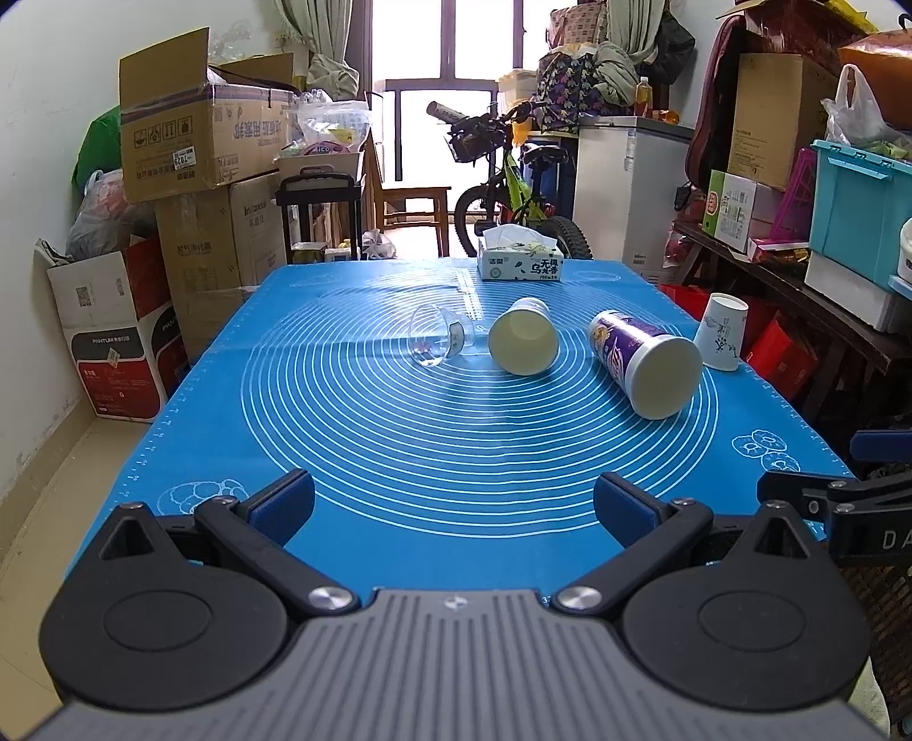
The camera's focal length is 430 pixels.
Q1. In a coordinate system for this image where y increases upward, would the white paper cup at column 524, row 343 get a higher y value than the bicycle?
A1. No

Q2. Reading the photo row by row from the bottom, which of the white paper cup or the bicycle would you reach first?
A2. The white paper cup

